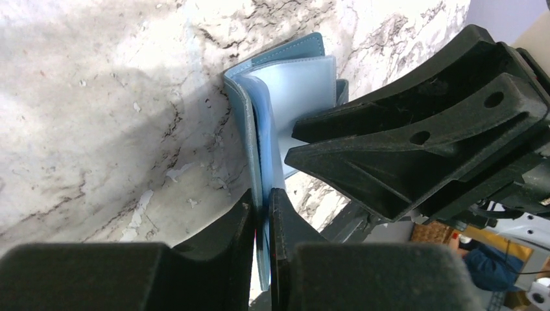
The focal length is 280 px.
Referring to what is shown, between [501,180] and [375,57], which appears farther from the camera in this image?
[375,57]

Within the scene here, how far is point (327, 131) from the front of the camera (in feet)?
0.649

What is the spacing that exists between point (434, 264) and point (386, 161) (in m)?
0.138

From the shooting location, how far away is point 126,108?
0.129m

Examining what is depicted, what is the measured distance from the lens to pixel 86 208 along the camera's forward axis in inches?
5.14

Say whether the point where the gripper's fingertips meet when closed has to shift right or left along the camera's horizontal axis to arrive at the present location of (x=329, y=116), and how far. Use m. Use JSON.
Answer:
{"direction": "right", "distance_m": 0.042}

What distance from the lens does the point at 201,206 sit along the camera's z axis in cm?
18.4

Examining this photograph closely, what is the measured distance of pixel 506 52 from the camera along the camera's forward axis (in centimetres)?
13.8

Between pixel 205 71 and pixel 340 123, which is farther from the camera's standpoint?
pixel 340 123

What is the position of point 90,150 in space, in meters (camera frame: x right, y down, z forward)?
(-0.083, -0.004, 0.124)

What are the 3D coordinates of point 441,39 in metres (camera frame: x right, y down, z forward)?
(0.268, -0.196, 0.455)

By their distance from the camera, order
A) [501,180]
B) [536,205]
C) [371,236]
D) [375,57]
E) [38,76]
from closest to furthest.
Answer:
[38,76]
[501,180]
[536,205]
[375,57]
[371,236]

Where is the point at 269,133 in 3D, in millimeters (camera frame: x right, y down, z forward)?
(-4, -12, 134)

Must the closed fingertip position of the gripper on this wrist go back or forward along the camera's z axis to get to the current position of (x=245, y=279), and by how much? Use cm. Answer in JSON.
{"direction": "back", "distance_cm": 5.1}

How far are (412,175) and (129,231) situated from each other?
163mm

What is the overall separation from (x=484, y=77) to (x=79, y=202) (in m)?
0.212

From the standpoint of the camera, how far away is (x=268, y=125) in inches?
5.28

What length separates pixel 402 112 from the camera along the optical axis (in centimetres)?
17.9

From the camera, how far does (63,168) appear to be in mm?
118

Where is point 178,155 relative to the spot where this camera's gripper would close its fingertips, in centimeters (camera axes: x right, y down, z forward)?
(-4.9, -2.1, 0.9)

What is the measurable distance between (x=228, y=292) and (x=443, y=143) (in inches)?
4.59

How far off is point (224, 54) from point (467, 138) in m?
0.134

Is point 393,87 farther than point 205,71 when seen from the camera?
Yes

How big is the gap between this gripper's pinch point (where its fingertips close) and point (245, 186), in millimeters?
65

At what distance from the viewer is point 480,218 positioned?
0.373 m

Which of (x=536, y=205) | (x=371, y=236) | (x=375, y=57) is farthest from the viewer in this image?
(x=371, y=236)

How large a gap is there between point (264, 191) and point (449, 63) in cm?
12.3
